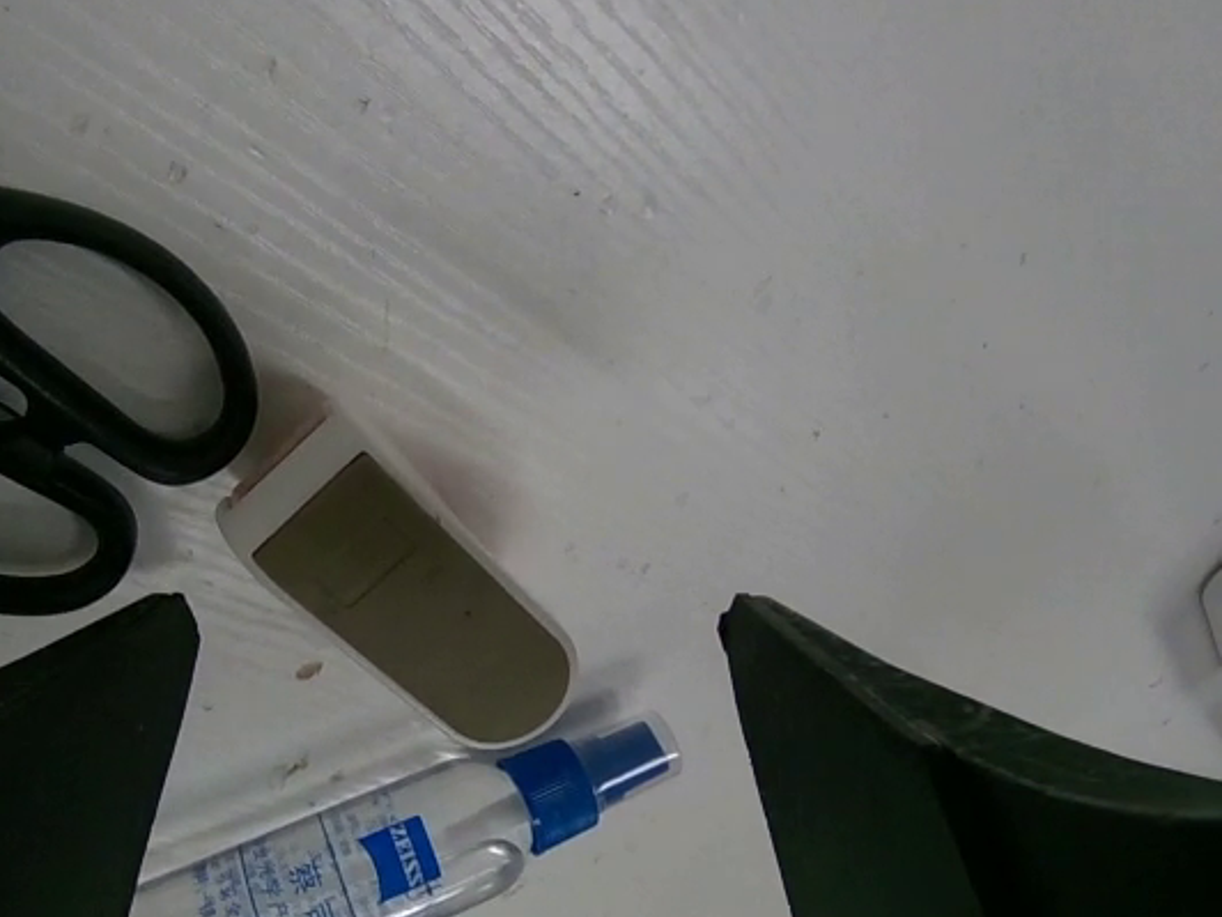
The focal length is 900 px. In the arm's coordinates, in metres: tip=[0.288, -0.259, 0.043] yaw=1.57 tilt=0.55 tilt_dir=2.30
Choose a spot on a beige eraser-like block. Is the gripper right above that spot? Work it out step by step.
Beige eraser-like block: pixel (407, 600)
Spot straight below the gripper: (458, 611)
Error right in the picture ≈ -0.009 m
Error up in the picture ≈ 0.006 m
Picture right, in the arm's axes = (cos(yaw), sin(yaw)) = (cos(1.57), sin(1.57)) = (0.001, 1.000)
Picture up, in the arm's axes = (-sin(yaw), cos(yaw)) = (-1.000, 0.001)
Move = error right · picture right + error up · picture up = -0.009 · (0.001, 1.000) + 0.006 · (-1.000, 0.001) = (-0.006, -0.009) m
New position = tip + move = (0.288, -0.259) + (-0.006, -0.009) = (0.282, -0.268) m
Distance to move = √((-0.006)² + (-0.009)²) = 0.011 m
Lined up (within 0.02 m)? 0.011 < 0.02, so yes
